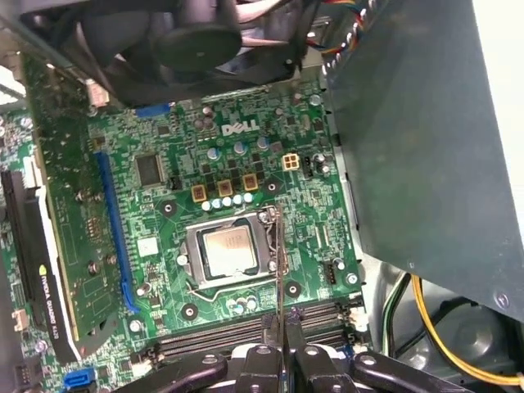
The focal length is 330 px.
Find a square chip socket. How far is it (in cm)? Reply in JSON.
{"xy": [230, 250], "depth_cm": 22.6}
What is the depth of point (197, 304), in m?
0.231
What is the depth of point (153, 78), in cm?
16.3
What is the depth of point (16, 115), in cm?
22.6
